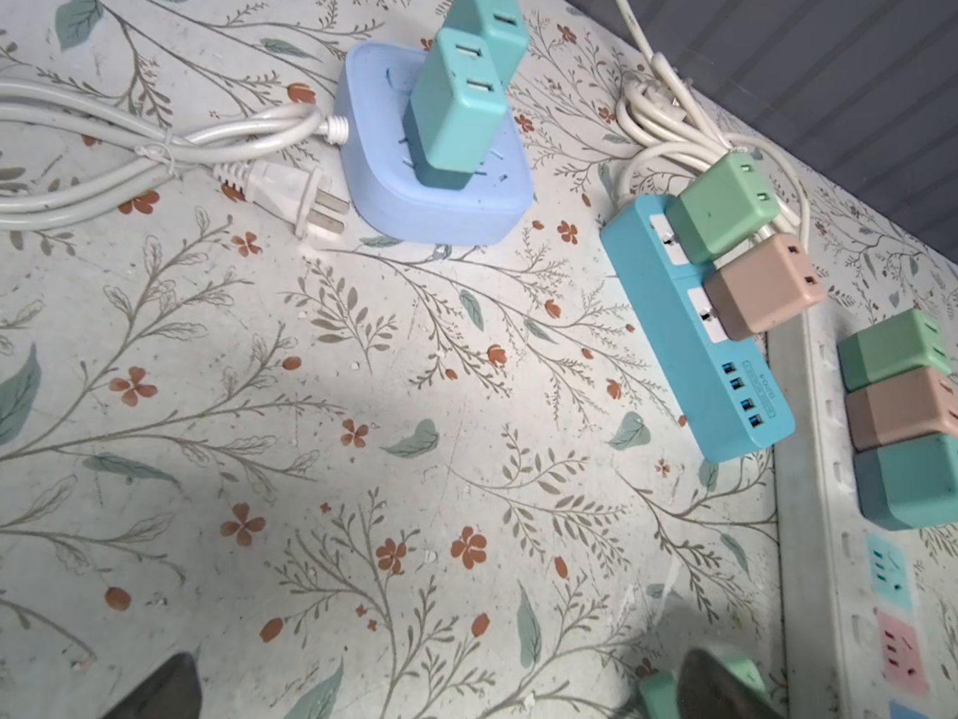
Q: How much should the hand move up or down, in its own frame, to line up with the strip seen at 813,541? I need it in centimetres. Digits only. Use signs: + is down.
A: 10.0
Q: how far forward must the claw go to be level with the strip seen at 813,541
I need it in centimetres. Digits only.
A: 14.9
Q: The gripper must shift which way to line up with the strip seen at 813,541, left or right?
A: right
